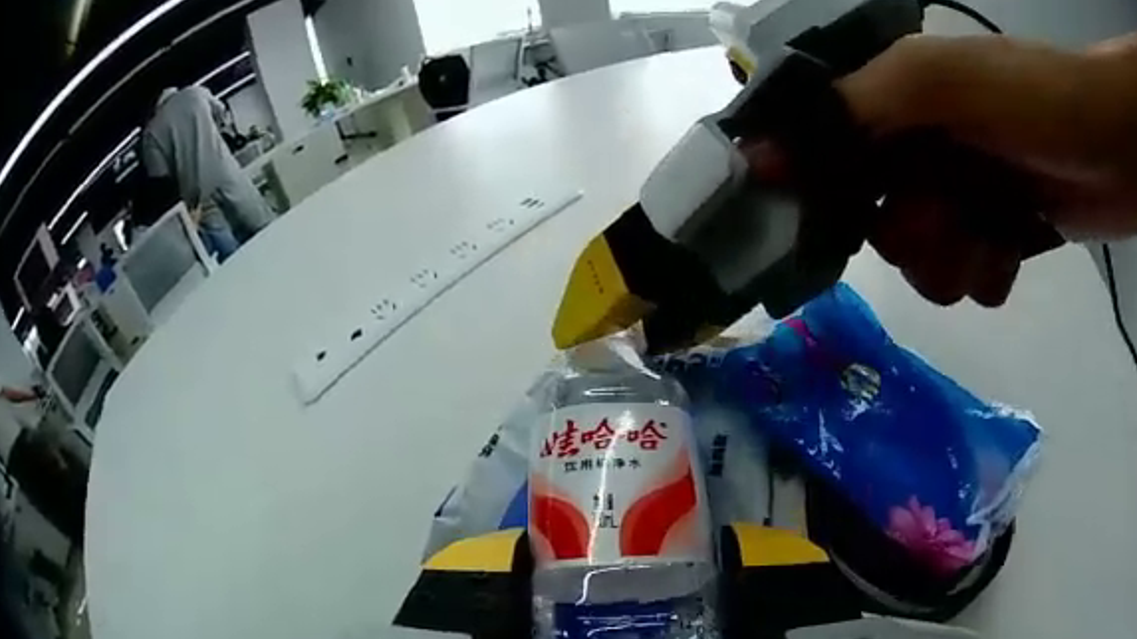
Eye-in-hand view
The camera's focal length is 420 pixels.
Q1. To tow the red-and-white label @ (618, 487) over to the blue packet @ (929, 461), which way should the robot drag it, right or left?
A1. right

Q2. Put a dot at the midpoint of the long white power strip @ (344, 348) and the blue packet @ (929, 461): is the blue packet @ (929, 461) to the dot's left or right?
A2. right

Q3. Would the long white power strip @ (344, 348) take up less of the picture if it were relocated to the blue packet @ (929, 461)'s position?
A3. no

Q4. If the image were rotated 90 degrees clockwise, would the red-and-white label @ (618, 487) be below or above the long white power strip @ (344, 348)?
A4. below

